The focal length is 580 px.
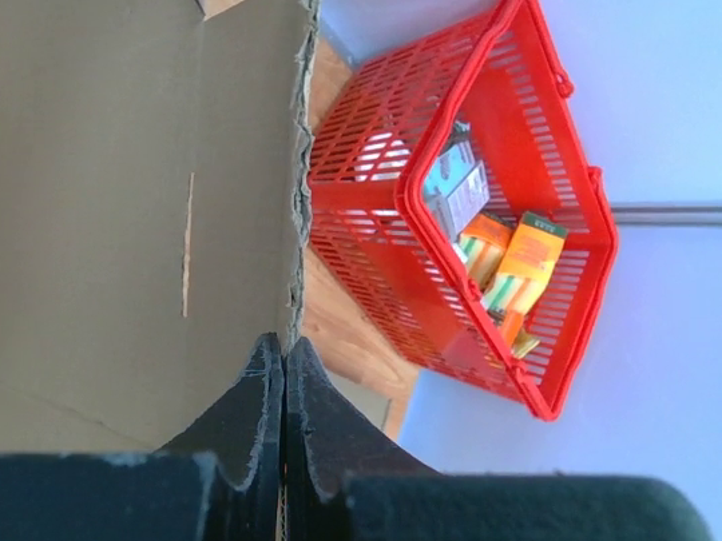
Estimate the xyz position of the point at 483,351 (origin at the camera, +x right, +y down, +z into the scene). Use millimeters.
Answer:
(146, 99, 724)

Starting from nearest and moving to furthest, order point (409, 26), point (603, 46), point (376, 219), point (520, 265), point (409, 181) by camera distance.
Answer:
point (409, 181)
point (376, 219)
point (603, 46)
point (409, 26)
point (520, 265)

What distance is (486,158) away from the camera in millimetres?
858

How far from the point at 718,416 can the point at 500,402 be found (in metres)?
0.28

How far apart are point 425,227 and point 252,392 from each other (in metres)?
0.46

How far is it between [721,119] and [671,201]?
192 millimetres

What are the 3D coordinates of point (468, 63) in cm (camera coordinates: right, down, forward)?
(10.1, -19.9, 57.4)

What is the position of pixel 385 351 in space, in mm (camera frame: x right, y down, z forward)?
(35, 125, 895)

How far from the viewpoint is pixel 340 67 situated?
77.9 cm

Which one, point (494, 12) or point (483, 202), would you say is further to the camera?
point (483, 202)

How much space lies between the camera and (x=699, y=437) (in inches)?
30.58

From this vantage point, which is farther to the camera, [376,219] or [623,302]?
[623,302]

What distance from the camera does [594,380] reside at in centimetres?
88.1

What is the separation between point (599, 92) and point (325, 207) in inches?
15.15

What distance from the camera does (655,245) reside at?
922mm

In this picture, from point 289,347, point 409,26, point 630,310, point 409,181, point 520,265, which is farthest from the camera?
point 630,310

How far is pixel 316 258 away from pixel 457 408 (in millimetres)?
387

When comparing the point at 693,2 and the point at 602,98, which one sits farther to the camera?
the point at 602,98

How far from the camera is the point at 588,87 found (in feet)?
2.46

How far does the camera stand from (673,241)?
912 mm

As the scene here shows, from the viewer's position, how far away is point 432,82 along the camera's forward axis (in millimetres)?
634

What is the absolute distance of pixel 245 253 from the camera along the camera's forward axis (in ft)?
0.55

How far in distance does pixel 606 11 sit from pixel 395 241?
1.086 feet
